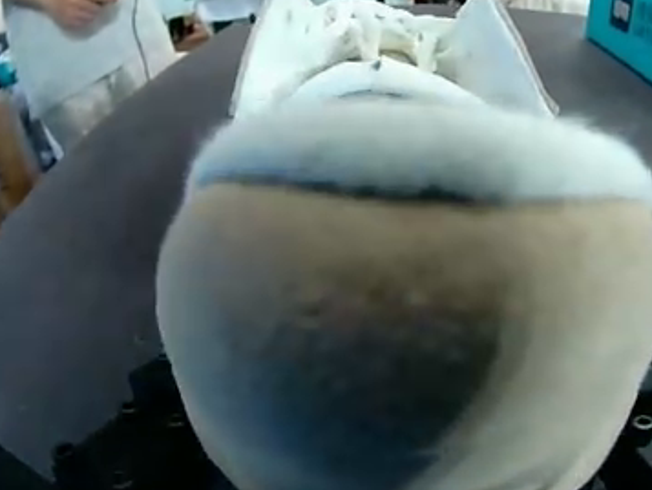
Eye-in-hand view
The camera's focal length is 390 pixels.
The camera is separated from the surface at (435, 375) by 4.0 centimeters.
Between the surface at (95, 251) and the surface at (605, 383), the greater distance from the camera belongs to the surface at (95, 251).
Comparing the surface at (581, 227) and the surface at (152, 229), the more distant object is the surface at (152, 229).
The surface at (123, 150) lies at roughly 31.5 centimeters from the camera.
